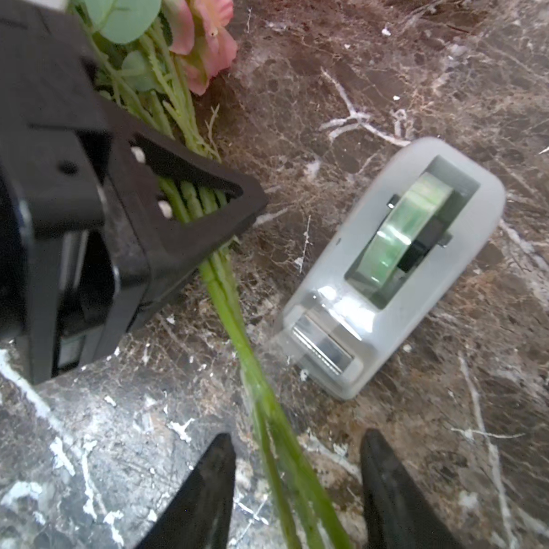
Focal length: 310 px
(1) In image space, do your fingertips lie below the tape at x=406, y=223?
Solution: Yes.
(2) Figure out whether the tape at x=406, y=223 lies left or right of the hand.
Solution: Right.
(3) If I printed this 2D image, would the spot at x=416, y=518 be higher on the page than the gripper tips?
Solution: No.
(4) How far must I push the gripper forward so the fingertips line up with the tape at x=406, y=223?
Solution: 5.4cm.
